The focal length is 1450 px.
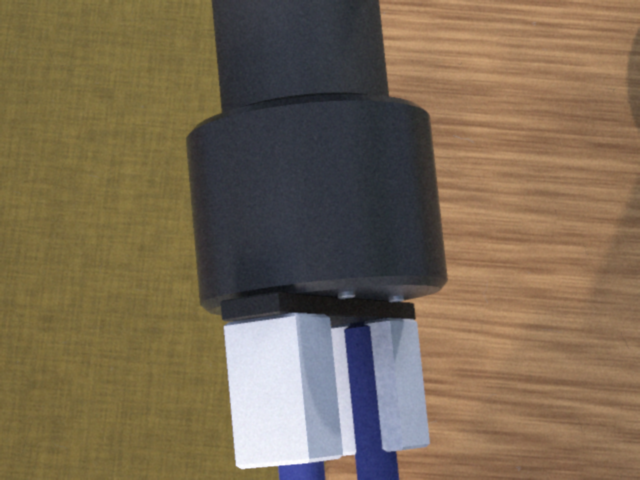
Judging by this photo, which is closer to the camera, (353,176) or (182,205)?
(353,176)

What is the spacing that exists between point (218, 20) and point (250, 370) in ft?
0.367

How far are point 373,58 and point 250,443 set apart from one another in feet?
0.403

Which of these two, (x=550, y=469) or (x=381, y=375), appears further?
(x=550, y=469)

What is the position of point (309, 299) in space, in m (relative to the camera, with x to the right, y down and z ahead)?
(-0.003, 0.017, 0.418)

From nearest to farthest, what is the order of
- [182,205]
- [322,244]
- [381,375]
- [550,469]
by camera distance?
[322,244] < [381,375] < [550,469] < [182,205]

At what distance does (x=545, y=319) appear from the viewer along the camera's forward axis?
28.65 inches

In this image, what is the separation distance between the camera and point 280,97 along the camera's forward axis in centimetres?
42.9

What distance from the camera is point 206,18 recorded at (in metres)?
1.610

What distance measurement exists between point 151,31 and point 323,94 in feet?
3.953

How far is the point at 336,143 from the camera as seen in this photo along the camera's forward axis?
415 mm

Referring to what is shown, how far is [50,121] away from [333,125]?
3.933 feet

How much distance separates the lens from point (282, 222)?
0.413 meters

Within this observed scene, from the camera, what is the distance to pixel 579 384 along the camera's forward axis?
2.357 feet

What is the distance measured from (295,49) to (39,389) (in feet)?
3.659

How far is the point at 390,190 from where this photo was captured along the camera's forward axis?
419 millimetres

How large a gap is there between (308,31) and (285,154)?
0.041m

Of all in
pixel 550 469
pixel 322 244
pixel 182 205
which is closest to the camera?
pixel 322 244

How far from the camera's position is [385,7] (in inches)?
30.55

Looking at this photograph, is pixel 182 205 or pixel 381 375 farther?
pixel 182 205

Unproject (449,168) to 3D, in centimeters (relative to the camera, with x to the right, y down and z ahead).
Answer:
(6.7, -3.7, 75.0)

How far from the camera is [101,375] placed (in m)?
1.494

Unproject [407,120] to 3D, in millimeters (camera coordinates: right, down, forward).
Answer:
(26, -35, 429)
